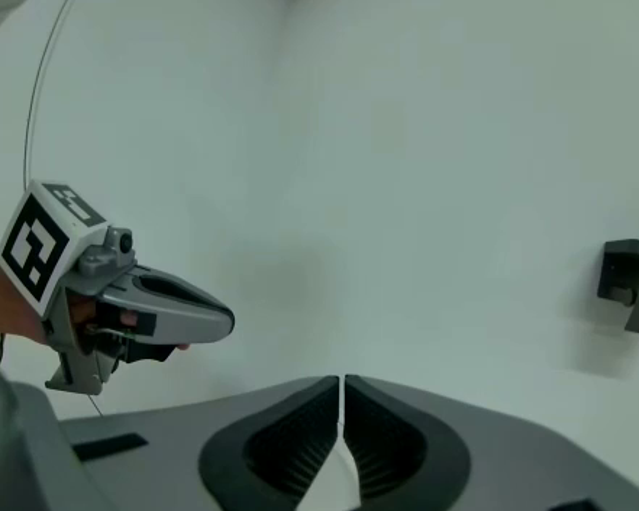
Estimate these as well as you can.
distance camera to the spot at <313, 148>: 638 millimetres
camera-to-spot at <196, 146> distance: 684 millimetres
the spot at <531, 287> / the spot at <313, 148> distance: 651 millimetres
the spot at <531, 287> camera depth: 279 millimetres
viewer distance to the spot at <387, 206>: 478 millimetres
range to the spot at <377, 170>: 495 millimetres
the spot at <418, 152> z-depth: 427 millimetres
